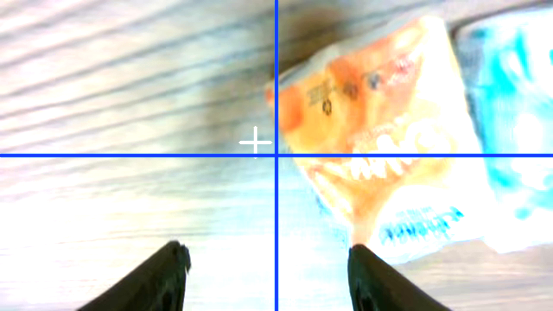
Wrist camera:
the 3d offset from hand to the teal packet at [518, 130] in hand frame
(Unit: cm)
right 7.1, then up 4.4, then forward 0.5
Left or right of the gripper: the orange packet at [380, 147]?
right
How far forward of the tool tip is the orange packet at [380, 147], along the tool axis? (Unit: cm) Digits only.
0.5
